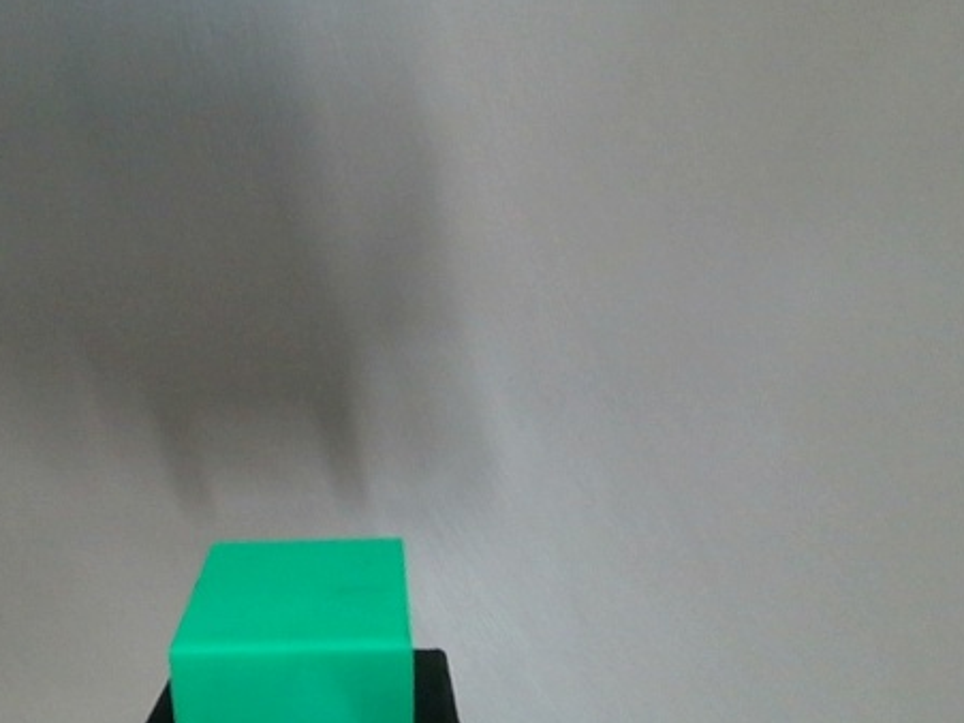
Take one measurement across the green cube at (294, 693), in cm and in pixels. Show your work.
Actual size: about 3.5 cm
Endpoints: (174, 696), (413, 691)
Apparent size = sqrt((413 - 174)^2 + (696 - 691)^2) = 239 px
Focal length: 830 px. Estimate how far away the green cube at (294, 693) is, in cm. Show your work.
Depth = focal length * actual size / apparent size = 830 * 3.5 / 239 = 12.2 cm
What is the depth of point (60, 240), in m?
0.22
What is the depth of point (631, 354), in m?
0.23
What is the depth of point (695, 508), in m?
0.23
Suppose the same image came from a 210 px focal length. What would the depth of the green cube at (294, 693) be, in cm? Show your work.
Depth = focal length * actual size / apparent size = 210 * 3.5 / 239 = 3.1 cm
